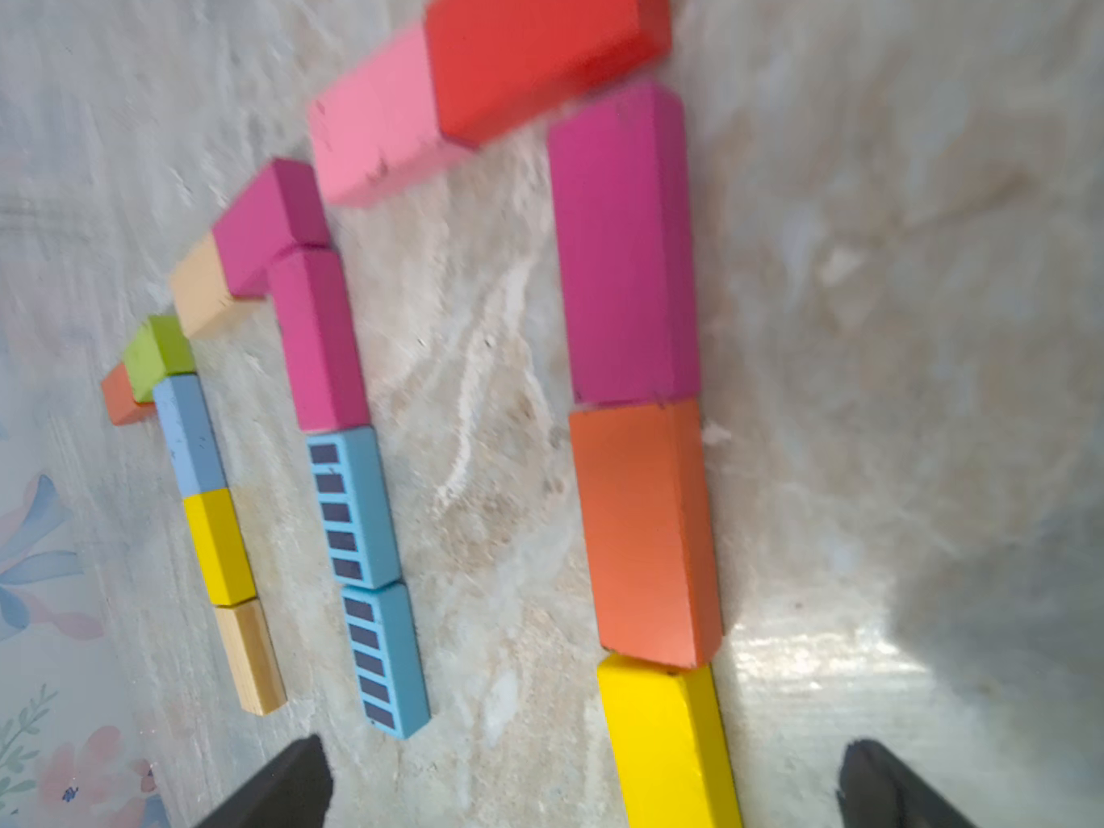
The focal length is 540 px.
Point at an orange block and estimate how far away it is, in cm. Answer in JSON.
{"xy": [636, 446], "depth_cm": 12.8}
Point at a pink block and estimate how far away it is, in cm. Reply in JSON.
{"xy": [614, 150], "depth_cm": 11.8}
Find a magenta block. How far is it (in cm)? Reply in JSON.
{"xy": [313, 308], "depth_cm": 19.8}
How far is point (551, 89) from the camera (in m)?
0.13
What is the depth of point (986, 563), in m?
0.11
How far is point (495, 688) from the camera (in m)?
0.20
